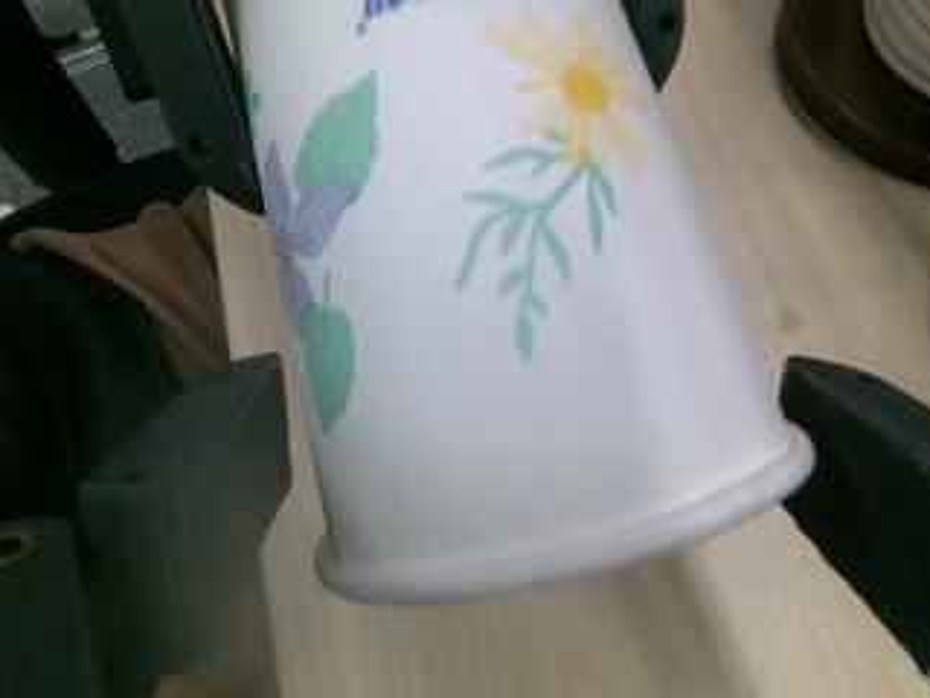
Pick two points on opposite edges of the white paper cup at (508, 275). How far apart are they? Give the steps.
True size ≈ 4.9 cm
Opposite edges: (287, 309), (710, 245)
Apparent size = √((710 − 287)² + (309 − 245)²) = 428 px
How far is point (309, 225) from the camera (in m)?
0.070
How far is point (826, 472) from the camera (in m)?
0.080
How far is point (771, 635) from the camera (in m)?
0.142
